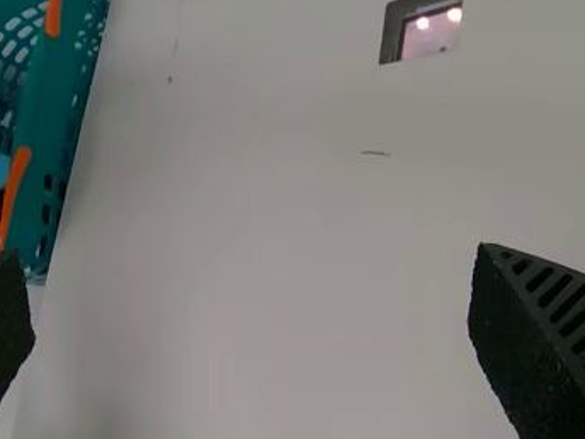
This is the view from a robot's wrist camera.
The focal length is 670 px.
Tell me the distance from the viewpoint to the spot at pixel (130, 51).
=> 711mm
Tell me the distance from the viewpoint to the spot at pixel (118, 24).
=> 740mm
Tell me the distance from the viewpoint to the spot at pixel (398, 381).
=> 420mm
